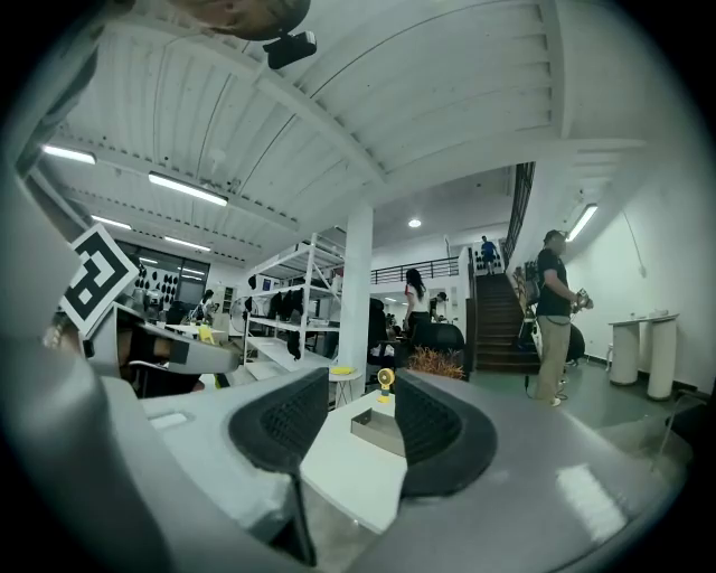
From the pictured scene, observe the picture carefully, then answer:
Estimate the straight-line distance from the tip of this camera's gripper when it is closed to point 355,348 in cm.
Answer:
168.8

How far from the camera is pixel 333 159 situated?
5.482 ft

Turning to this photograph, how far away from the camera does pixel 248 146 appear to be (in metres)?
1.365

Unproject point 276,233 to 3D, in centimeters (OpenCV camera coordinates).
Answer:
(-177.8, -118.0, 344.0)

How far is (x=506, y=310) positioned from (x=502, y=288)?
1.240 metres

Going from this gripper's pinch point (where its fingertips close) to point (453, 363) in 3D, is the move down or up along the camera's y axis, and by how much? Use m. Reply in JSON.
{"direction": "down", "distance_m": 0.262}

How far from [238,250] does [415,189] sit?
187.90 inches

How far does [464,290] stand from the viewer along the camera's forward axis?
3094mm

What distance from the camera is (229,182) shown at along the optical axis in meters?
1.882

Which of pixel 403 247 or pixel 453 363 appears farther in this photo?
pixel 403 247

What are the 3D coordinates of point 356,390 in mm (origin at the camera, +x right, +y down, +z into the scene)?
(-14, 1108, 1655)

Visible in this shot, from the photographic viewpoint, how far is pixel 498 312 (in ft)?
11.696

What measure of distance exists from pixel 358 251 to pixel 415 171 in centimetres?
111.7

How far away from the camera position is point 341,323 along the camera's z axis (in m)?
1.808

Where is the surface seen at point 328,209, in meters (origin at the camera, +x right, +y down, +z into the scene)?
(-0.461, -1.215, 2.516)

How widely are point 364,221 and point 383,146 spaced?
88.0cm

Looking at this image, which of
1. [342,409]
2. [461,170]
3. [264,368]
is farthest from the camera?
[264,368]

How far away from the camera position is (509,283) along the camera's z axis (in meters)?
4.322

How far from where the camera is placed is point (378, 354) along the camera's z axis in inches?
70.34

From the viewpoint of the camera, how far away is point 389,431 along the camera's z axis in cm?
44.8

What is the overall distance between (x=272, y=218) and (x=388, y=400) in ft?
9.968

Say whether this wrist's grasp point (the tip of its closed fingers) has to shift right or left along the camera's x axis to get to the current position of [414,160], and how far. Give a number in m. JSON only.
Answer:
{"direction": "right", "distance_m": 0.651}

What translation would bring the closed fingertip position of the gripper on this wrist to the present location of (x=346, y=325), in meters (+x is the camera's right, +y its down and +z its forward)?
(-0.114, 0.354, 1.663)

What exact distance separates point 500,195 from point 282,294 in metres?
7.923

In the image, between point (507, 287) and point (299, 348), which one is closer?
point (299, 348)

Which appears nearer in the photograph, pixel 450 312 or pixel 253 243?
pixel 253 243

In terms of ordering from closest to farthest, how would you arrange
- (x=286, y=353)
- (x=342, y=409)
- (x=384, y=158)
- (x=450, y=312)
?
(x=342, y=409) < (x=384, y=158) < (x=286, y=353) < (x=450, y=312)
